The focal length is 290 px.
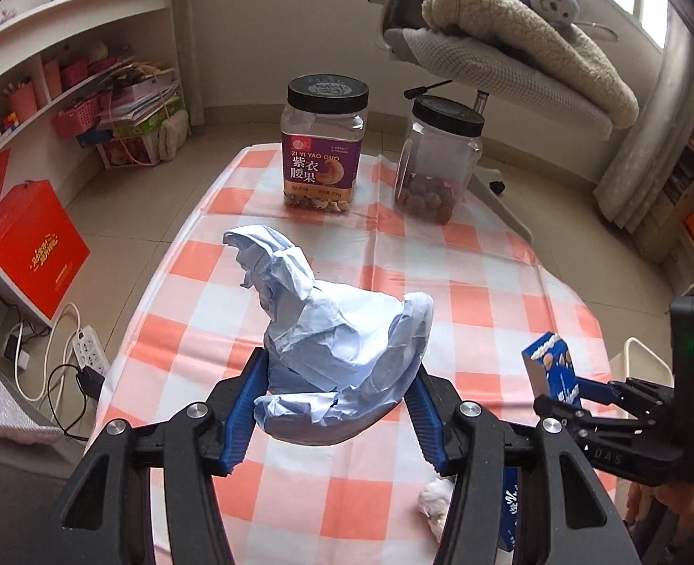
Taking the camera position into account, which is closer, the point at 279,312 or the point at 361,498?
the point at 279,312

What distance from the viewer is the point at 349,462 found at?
0.214 meters

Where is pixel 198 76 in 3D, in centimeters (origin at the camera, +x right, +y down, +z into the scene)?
(-59.6, -84.6, 85.1)

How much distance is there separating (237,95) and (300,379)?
1314mm

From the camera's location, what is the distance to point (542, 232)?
874 millimetres

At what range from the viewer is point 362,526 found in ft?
0.588

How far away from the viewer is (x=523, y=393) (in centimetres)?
26.0

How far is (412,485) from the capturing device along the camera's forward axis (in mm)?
204

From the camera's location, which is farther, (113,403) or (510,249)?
(510,249)

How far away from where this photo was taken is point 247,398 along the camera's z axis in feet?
0.280

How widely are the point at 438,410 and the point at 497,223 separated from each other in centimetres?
42.8

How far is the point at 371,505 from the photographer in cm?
19.2

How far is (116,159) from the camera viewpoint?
86.7 cm

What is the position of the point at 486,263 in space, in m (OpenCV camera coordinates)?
(0.190, -0.025, 0.364)

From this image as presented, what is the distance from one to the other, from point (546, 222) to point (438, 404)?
115.0cm

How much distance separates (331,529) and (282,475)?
6.5 centimetres

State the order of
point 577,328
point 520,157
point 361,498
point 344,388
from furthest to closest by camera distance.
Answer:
point 520,157
point 577,328
point 361,498
point 344,388
